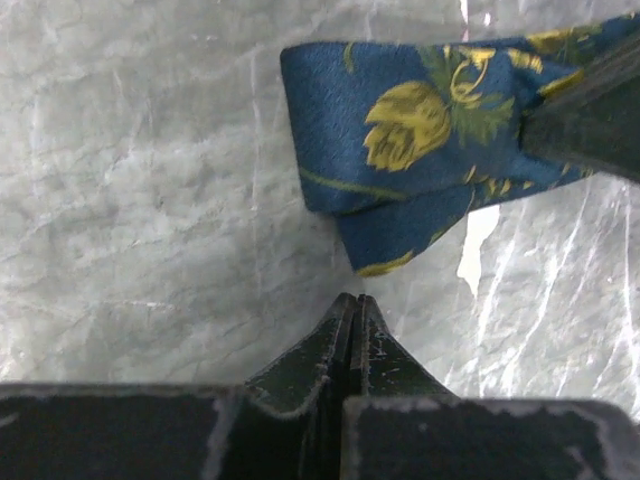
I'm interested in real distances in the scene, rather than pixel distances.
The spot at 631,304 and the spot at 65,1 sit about 23.1 centimetres from each other.
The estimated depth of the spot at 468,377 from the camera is 17.9 centimetres.
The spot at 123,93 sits 12.0 centimetres from the camera.
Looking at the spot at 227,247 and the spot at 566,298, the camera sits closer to the spot at 227,247.
